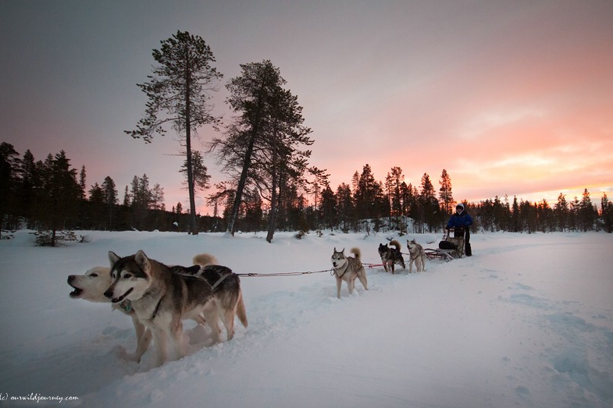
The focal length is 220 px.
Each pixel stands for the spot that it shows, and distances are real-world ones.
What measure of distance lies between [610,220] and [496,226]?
28.4 m

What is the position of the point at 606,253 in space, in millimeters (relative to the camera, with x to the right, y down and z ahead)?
(13332, 2175, 9575)

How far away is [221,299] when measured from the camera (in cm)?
378

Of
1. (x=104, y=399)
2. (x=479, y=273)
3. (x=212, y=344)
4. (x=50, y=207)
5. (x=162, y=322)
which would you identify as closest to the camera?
(x=104, y=399)

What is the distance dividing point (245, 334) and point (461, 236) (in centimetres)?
1213

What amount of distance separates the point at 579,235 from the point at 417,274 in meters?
49.4

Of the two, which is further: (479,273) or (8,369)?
(479,273)

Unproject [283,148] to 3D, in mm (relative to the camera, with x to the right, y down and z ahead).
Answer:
(-1521, -3794, 14894)

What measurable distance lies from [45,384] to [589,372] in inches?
249

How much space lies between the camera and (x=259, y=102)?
1465 cm

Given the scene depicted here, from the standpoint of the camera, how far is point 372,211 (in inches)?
1768

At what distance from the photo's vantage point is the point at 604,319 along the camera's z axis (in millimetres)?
3145

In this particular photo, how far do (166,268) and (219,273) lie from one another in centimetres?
88

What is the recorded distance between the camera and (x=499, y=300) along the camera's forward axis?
4.47m

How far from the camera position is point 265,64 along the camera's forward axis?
1447 cm

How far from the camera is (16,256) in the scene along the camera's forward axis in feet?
26.8

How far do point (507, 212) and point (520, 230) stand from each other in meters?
6.45

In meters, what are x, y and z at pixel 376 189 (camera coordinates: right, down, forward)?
(14.03, -2.99, 43.24)

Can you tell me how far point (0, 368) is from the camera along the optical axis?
10.1ft

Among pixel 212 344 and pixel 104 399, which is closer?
pixel 104 399

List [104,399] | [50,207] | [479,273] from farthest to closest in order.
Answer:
[50,207] → [479,273] → [104,399]

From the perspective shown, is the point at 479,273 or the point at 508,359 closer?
the point at 508,359

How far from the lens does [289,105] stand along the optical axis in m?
14.8
